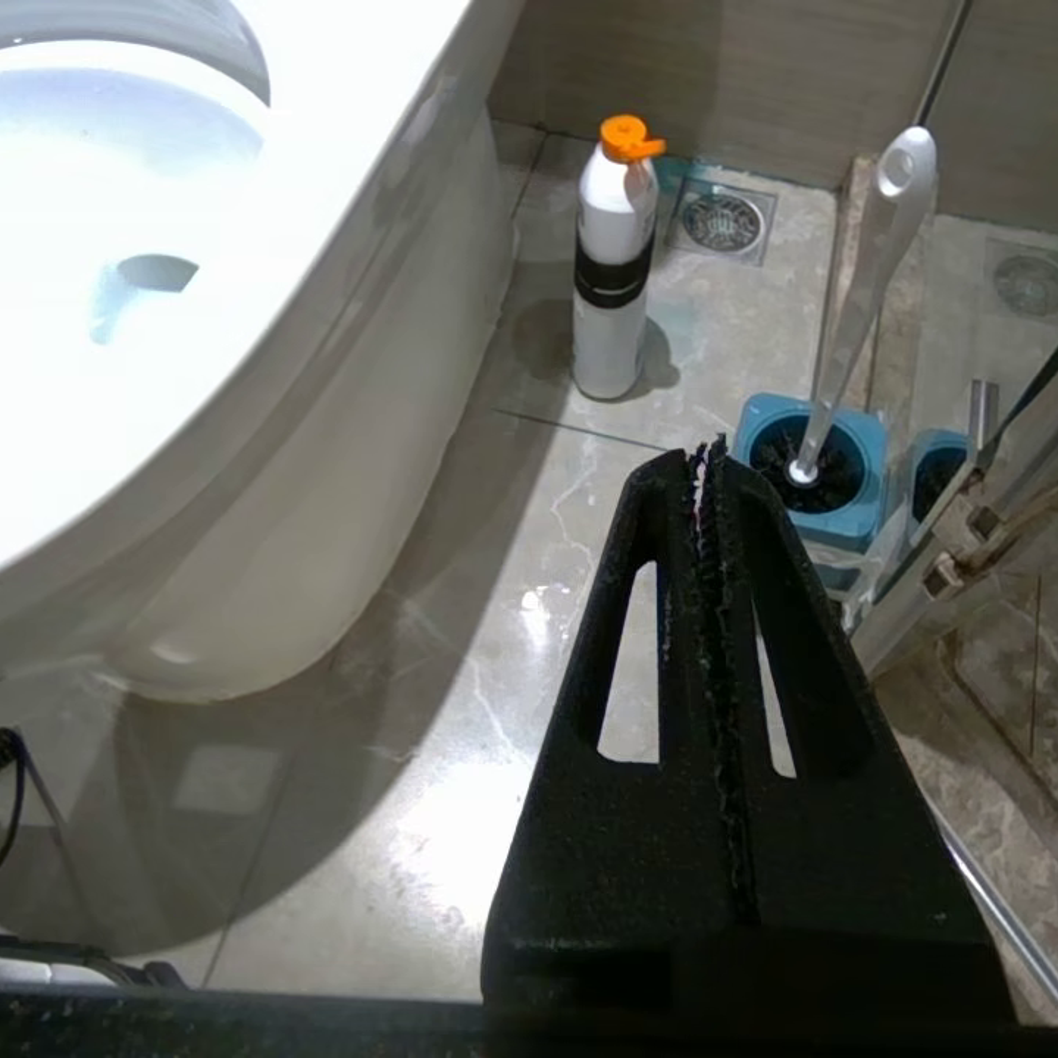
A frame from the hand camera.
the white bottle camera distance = 0.66m.
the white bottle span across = 0.06m.
